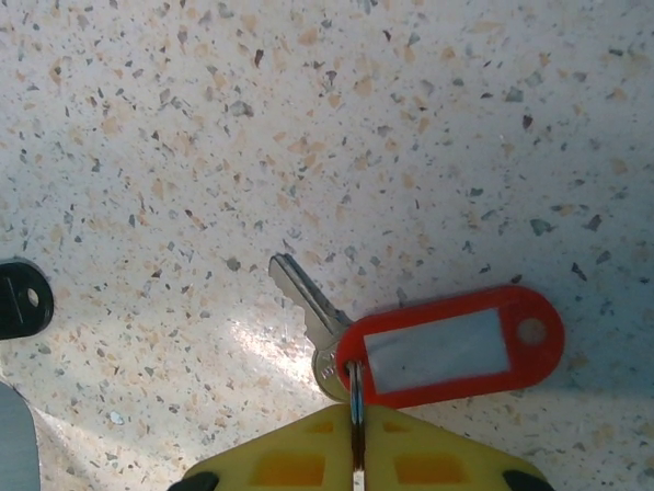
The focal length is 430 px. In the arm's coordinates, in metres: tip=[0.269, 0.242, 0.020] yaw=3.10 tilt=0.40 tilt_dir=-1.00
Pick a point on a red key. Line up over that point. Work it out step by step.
Red key: pixel (449, 349)
Going straight down, the gripper lands at: (369, 404)
Offset right in the image ≈ 0.018 m
Offset up in the image ≈ 0.016 m
Image right, in the arm's axes = (cos(yaw), sin(yaw)) = (cos(3.10), sin(3.10)) = (-0.999, 0.042)
Image up, in the arm's axes = (-sin(yaw), cos(yaw)) = (-0.042, -0.999)
Move = offset right × image right + offset up × image up = 0.018 × (-0.999, 0.042) + 0.016 × (-0.042, -0.999) = (-0.019, -0.015) m
Goal = tip + move = (0.269, 0.242) + (-0.019, -0.015) = (0.250, 0.227) m
Length of the move = √((-0.019)² + (-0.015)²) = 0.024 m
Lined up before the move (within 0.02 m)? 0.024 ≥ 0.02, so no
